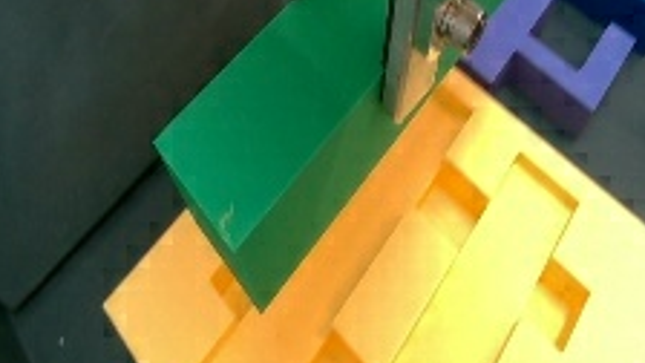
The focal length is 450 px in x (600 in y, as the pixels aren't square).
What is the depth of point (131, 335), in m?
0.240
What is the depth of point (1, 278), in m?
0.291
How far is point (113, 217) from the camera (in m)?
0.328
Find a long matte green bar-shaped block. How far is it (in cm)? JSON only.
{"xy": [274, 148], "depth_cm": 12.3}
